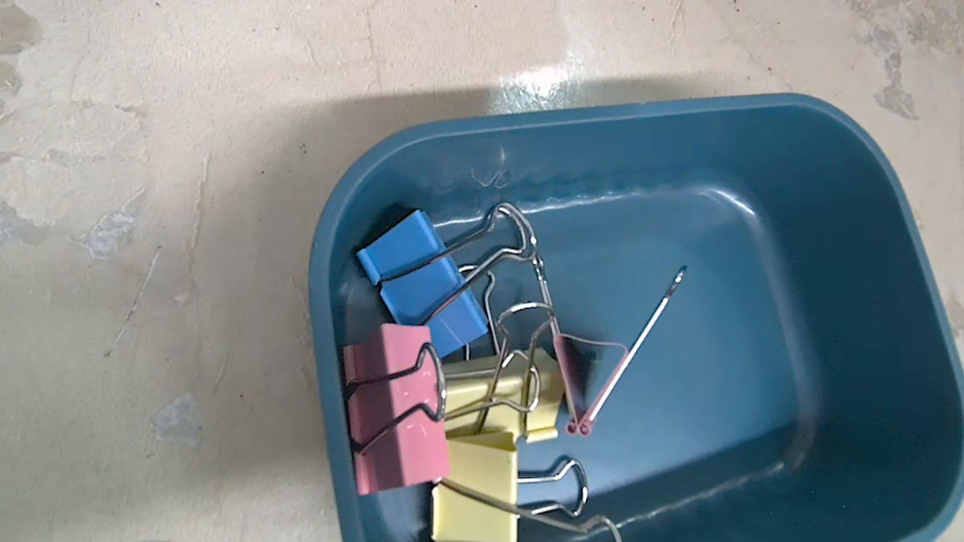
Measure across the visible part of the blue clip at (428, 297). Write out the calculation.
True size ≈ 4.9 cm
Endpoints: (388, 232), (460, 349)
Apparent size = √((460 - 388)² + (349 - 232)²) = 137 px
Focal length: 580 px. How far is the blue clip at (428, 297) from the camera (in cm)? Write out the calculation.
Distance from the camera = focal length × true size / apparent size = 580 × 4.9 / 137 = 20.7 cm
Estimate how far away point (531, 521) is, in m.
0.227
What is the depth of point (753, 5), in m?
0.327
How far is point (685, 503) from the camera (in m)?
0.247
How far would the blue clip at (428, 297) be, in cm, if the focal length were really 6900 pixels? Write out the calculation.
Distance from the camera = focal length × true size / apparent size = 6900 × 4.9 / 137 = 246.8 cm
